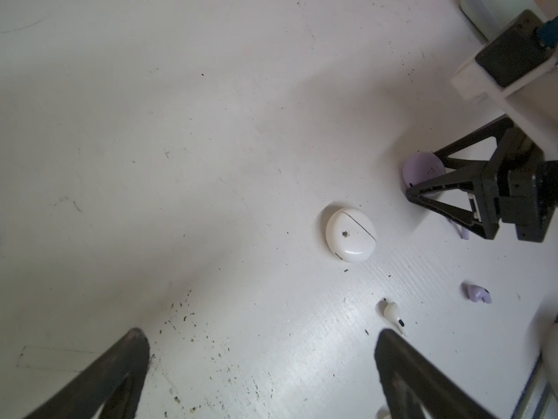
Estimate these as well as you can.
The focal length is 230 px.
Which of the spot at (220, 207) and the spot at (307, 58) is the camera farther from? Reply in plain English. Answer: The spot at (307, 58), it's more distant.
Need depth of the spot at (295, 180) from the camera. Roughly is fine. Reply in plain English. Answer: Approximately 0.24m.
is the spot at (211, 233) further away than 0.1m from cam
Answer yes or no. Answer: Yes
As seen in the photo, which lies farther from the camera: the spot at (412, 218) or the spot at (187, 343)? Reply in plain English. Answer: The spot at (412, 218) sits farther back.
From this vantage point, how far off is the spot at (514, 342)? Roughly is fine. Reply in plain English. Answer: The camera is 0.27m from the spot at (514, 342).
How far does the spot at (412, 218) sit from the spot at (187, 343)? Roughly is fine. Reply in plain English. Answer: About 0.26m, straight-line.
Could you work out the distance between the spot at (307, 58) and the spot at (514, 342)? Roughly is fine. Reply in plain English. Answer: About 0.38m, straight-line.
